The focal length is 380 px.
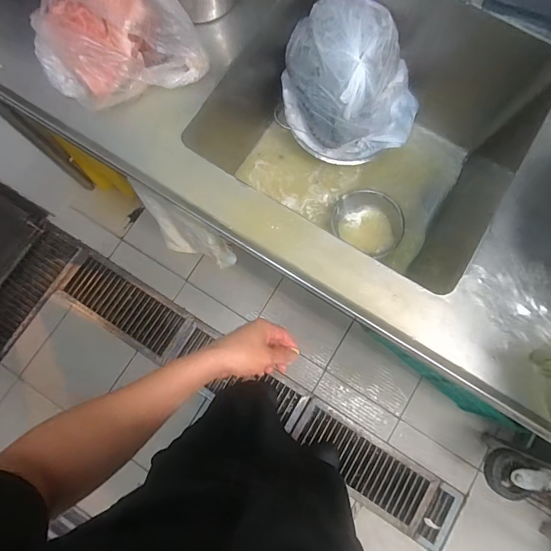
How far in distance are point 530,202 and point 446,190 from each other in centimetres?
39.3

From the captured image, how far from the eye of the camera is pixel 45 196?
1.398m

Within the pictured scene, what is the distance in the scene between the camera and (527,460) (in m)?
1.094

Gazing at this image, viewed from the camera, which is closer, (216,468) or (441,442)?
(216,468)

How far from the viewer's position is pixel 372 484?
4.402ft

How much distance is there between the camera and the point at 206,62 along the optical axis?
24.29 inches

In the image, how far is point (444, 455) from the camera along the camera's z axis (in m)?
1.362

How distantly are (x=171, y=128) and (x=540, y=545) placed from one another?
1709 mm

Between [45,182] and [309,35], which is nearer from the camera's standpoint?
[309,35]

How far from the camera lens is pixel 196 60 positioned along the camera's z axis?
60.0 centimetres

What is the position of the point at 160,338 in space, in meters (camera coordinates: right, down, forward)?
(-0.432, 0.233, 1.426)

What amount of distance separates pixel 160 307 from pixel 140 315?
0.079 metres

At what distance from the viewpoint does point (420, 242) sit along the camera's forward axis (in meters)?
0.974

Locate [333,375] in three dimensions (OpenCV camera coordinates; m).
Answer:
(0.211, 0.363, 1.405)

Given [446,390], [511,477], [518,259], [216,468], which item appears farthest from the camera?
[446,390]

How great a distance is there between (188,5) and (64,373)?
1.267m

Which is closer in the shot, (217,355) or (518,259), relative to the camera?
(217,355)

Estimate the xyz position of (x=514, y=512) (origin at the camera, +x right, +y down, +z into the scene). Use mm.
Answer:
(799, 791, 1320)

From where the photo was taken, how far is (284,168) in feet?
3.314

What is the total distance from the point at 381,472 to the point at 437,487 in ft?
0.654

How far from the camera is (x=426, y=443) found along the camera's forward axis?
1371 mm

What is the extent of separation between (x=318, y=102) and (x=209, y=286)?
0.839 metres

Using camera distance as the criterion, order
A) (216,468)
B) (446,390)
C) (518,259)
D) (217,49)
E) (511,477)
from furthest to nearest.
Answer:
(446,390)
(511,477)
(217,49)
(518,259)
(216,468)
